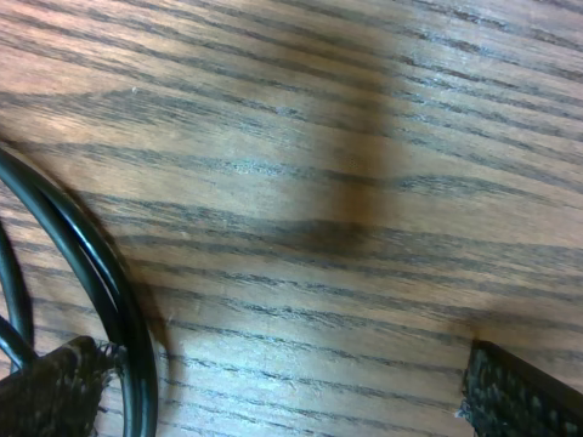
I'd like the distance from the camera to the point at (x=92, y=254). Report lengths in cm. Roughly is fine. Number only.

10

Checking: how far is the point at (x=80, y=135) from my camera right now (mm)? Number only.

92

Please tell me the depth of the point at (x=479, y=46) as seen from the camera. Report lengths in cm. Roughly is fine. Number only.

8

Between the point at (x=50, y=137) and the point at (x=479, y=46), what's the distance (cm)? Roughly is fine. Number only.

10

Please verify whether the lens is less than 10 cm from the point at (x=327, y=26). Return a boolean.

true

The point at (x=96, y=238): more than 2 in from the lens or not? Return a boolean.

true

